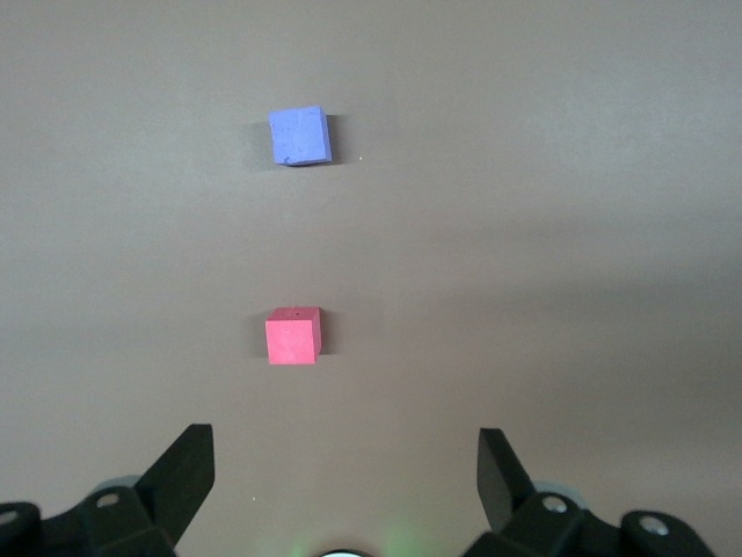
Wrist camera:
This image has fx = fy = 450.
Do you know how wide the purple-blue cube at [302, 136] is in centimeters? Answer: 7
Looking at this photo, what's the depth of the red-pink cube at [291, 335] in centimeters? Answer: 57
